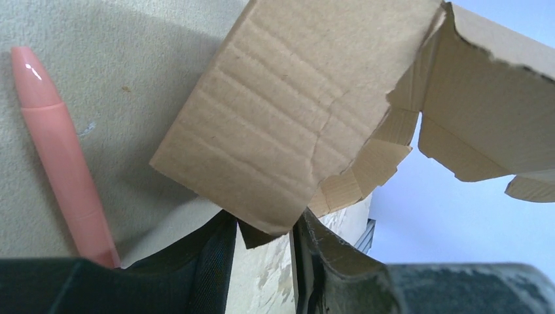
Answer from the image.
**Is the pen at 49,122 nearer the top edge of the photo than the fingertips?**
Yes

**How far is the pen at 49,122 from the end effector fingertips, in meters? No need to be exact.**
Approximately 0.10 metres

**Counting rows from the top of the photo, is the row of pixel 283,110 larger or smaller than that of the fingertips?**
Smaller

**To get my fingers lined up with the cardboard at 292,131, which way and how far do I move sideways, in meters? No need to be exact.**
Right: 0.01 metres

